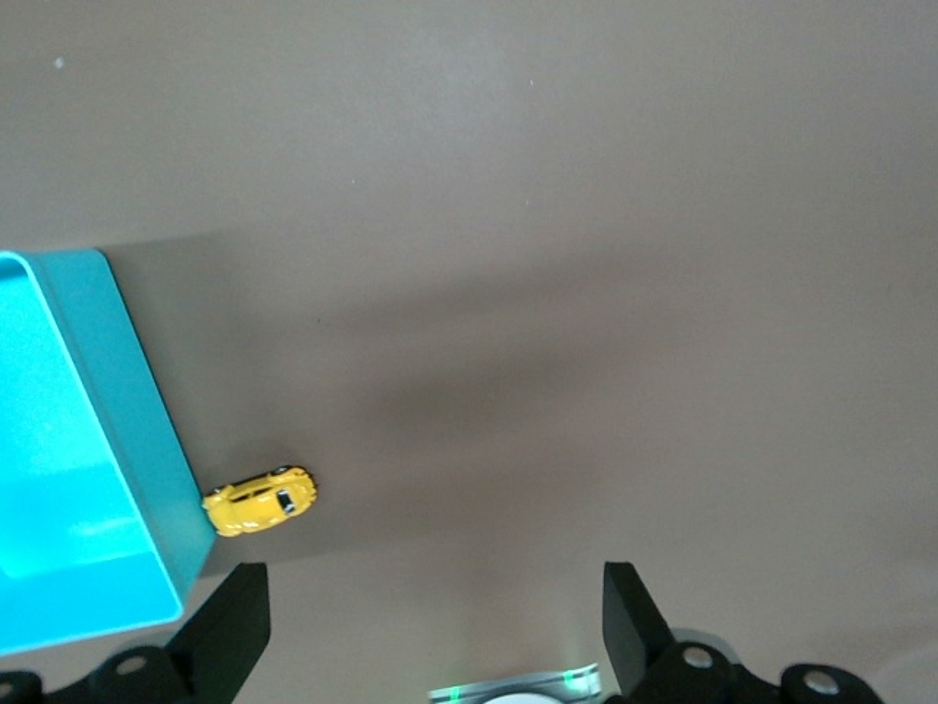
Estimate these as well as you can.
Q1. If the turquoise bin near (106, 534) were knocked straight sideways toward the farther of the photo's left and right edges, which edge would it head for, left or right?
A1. Right.

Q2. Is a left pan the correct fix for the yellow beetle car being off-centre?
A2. Yes.

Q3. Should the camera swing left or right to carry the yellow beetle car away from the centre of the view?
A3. Right.

